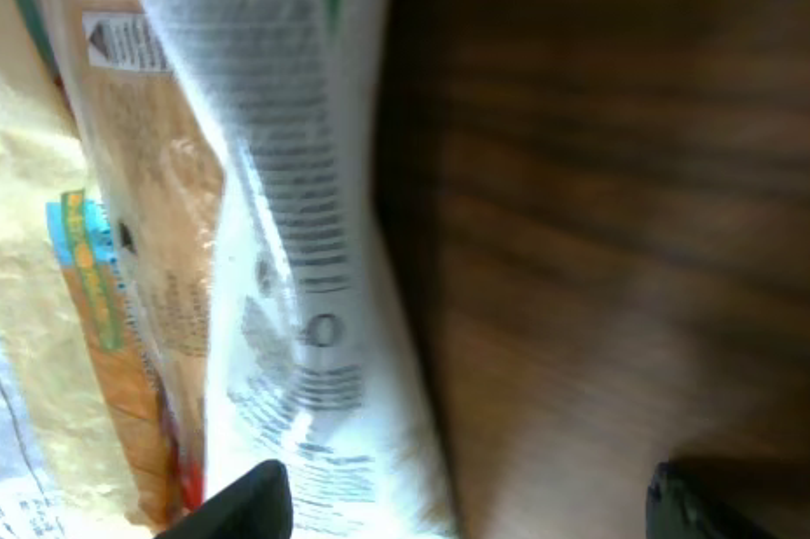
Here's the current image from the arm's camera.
the pasta package at pixel (x=41, y=442) separation from fingertips (meters): 0.135
